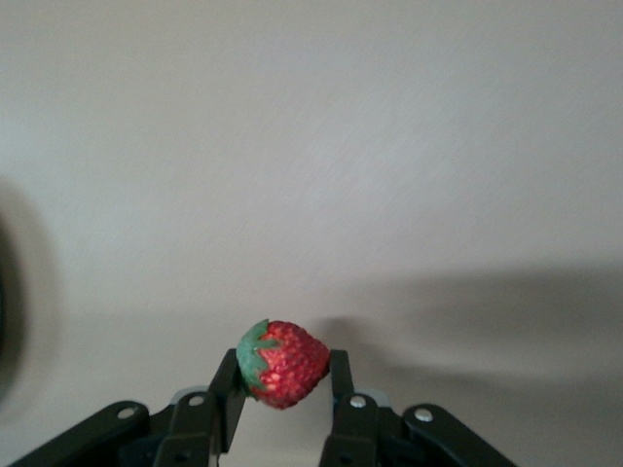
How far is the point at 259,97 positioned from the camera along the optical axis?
0.195 m

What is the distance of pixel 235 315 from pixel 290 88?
123 millimetres

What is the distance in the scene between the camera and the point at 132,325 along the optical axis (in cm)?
22.9

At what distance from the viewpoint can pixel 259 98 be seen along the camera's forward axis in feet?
0.641

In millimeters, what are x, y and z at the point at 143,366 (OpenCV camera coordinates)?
(-103, 79, 226)

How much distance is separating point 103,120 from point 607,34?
259 mm

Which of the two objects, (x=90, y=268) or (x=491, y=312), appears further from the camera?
(x=90, y=268)

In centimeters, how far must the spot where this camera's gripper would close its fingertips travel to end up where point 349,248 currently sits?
6.3

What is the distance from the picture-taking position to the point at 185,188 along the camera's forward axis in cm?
21.2

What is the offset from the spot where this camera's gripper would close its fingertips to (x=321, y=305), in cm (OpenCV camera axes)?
(1.5, -2.5, 2.3)

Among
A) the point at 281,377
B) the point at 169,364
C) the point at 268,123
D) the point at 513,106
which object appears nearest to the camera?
the point at 281,377

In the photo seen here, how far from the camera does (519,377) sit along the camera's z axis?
0.517 feet

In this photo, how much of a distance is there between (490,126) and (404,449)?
129 millimetres

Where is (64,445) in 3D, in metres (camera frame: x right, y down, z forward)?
(-0.065, 0.055, 0.097)

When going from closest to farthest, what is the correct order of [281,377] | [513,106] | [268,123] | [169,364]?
[281,377], [513,106], [268,123], [169,364]

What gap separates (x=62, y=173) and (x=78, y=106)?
45mm

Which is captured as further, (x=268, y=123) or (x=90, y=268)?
(x=90, y=268)

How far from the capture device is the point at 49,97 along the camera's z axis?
24.7cm

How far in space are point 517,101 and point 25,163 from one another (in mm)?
299

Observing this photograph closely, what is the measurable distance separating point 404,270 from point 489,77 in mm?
91

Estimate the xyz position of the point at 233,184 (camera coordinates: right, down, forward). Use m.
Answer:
(-0.043, -0.027, 0.202)

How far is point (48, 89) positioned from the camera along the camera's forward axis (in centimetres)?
24.7

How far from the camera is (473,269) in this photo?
16.2 cm

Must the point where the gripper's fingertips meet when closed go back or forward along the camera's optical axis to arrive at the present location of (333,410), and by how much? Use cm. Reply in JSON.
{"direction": "back", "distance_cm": 4.4}

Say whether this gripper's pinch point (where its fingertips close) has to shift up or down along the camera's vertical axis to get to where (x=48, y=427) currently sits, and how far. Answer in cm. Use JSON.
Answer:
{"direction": "down", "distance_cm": 7.3}

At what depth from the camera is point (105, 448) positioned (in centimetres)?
9.7

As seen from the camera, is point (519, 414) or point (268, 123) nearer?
point (519, 414)
